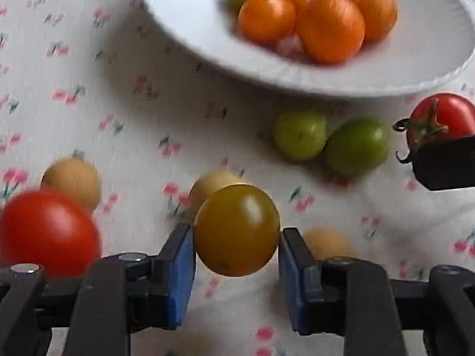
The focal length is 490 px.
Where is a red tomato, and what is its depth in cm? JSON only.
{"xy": [446, 118], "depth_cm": 18.0}
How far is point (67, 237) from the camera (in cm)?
16.0
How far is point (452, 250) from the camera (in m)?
0.206
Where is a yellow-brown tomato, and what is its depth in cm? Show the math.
Location: (237, 231)
Edge pixels: (233, 184), (242, 276)
Span in pixels = √((242 − 233)² + (276 − 184)²) = 92 px
Actual span ≈ 2.9 cm
Depth = focal length × actual span / span in pixels = 490 × 2.9 / 92 = 15.4 cm
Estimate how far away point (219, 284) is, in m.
0.185
